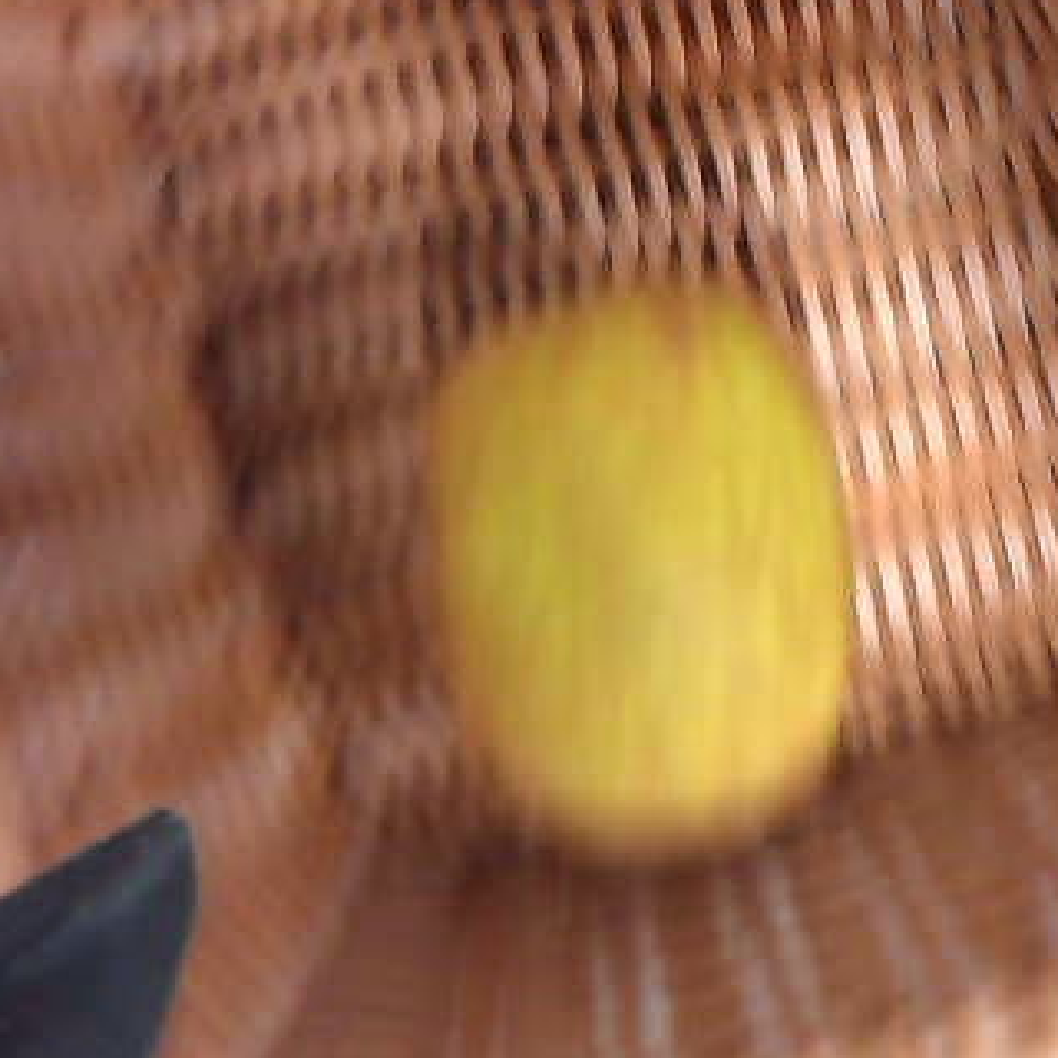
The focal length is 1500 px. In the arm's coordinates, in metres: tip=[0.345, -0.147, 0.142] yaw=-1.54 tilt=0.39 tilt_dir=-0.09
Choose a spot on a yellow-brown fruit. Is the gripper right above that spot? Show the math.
Yellow-brown fruit: pixel (639, 563)
Going straight down, the gripper lands at: (739, 738)
Offset right in the image ≈ -0.012 m
Offset up in the image ≈ 0.021 m
Image right, in the arm's axes = (cos(yaw), sin(yaw)) = (cos(-1.54), sin(-1.54)) = (0.031, -1.000)
Image up, in the arm's axes = (-sin(yaw), cos(yaw)) = (1.000, 0.031)
Move = offset right × image right + offset up × image up = -0.012 × (0.031, -1.000) + 0.021 × (1.000, 0.031) = (0.021, 0.013) m
Goal = tip + move = (0.345, -0.147) + (0.021, 0.013) = (0.366, -0.134) m
Distance to move = √(0.021² + 0.013²) = 0.025 m
Lined up (within 0.02 m)? 0.025 ≥ 0.02, so no
